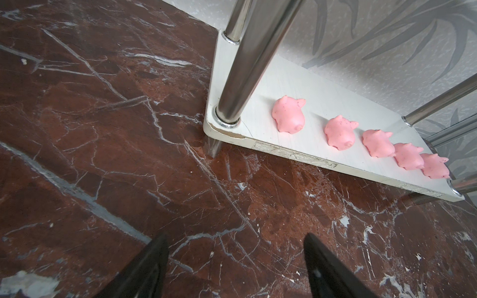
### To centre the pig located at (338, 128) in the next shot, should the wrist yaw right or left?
right

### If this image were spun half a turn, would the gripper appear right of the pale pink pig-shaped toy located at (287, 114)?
yes

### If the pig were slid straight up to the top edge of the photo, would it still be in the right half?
yes

